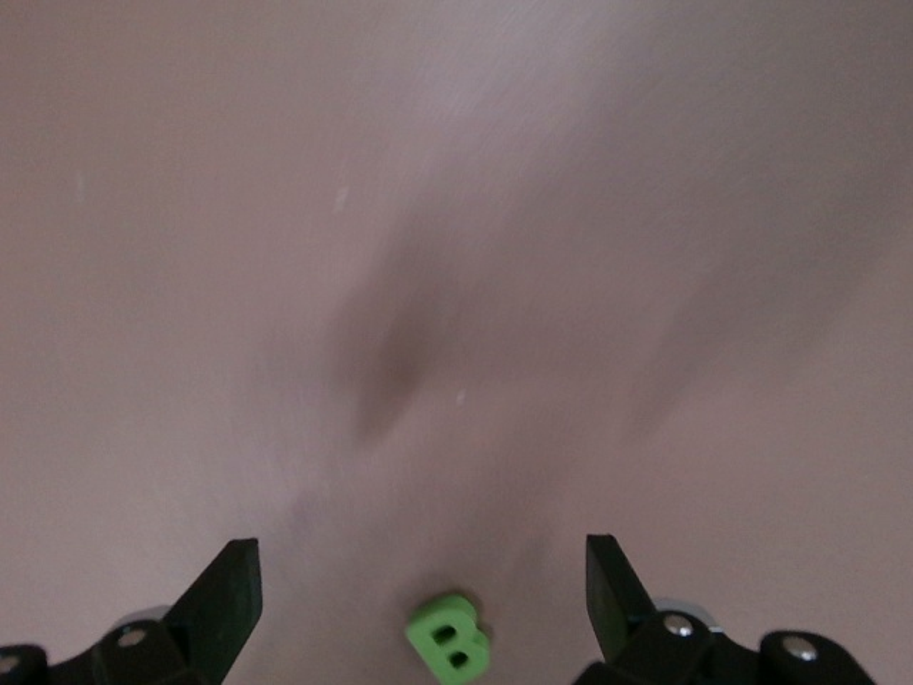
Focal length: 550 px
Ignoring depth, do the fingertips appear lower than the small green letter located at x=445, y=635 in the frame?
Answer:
no
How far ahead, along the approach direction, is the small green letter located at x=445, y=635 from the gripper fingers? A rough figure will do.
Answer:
approximately 0.03 meters
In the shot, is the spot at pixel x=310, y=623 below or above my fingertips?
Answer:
below
